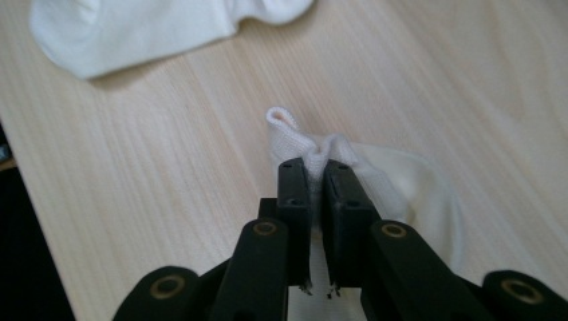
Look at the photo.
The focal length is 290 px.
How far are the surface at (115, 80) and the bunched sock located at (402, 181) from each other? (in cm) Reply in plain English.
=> Straight-line distance, the surface at (115, 80) to the bunched sock located at (402, 181): 15.5 cm.
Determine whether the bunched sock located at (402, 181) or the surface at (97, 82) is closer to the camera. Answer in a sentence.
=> Of the bunched sock located at (402, 181) and the surface at (97, 82), the camera is closer to the bunched sock located at (402, 181).
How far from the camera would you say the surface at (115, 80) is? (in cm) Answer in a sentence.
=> The distance between the lens and the surface at (115, 80) is 15.5 cm.
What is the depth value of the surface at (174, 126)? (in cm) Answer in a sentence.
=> In camera coordinates, the surface at (174, 126) has a depth of 15.0 cm.
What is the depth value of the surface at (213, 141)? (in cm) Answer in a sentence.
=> The surface at (213, 141) is at a depth of 14.8 cm.
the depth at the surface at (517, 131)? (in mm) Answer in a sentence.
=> The surface at (517, 131) has a depth from the camera of 140 mm.
